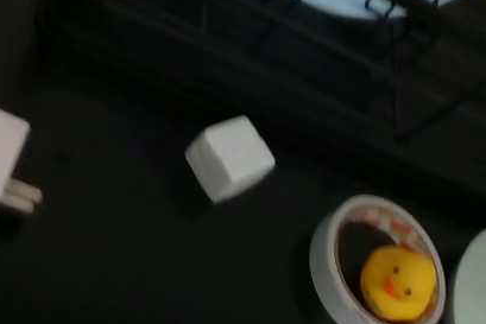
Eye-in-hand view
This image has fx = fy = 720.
How wide is the yellow duck from the gripper's point of view?

That'd be about 4.6 centimeters.

For the yellow duck and the rack near 467,141, whose distance to the camera is larger?

Probably the rack.

